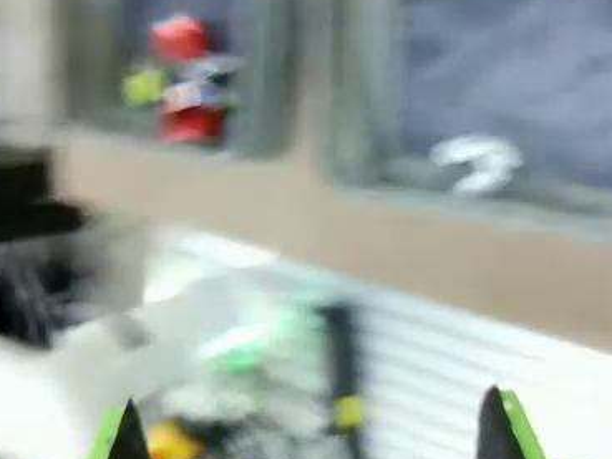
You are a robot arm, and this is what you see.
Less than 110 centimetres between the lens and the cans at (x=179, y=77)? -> Yes
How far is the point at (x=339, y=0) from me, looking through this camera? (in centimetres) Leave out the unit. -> 46.9
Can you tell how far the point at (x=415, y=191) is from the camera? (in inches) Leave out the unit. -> 18.3
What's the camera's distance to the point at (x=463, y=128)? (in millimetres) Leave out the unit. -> 486
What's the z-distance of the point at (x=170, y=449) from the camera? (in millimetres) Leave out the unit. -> 907
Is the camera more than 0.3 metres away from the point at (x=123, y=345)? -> Yes
